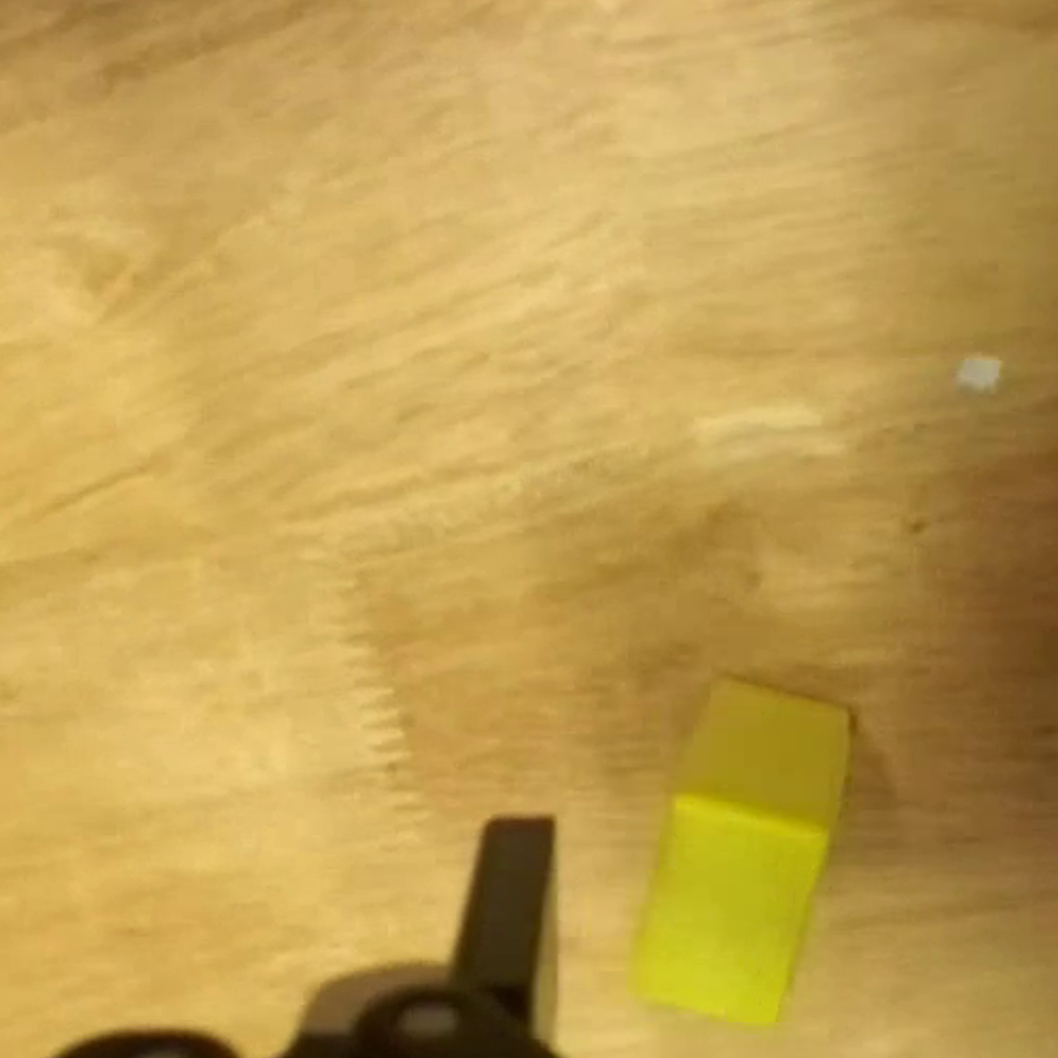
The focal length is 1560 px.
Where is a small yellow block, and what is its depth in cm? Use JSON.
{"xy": [747, 859], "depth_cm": 17.8}
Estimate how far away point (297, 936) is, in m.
0.233
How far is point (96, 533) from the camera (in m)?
0.211
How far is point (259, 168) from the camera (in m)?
0.187
